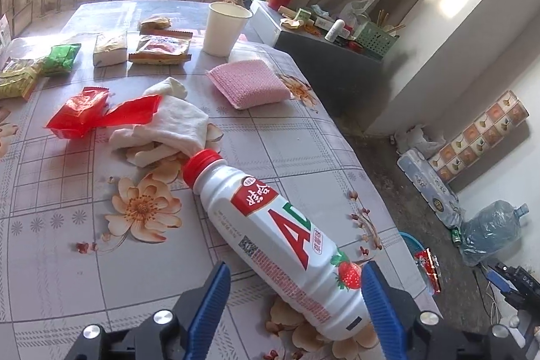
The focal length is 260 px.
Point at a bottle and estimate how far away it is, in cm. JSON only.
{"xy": [265, 229], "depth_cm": 18.6}
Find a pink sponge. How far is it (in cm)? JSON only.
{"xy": [249, 83], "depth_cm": 31.3}
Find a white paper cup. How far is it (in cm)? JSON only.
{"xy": [228, 18], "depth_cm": 31.0}
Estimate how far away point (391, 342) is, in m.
0.072
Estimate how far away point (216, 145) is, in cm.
27.7
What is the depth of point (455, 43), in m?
0.869
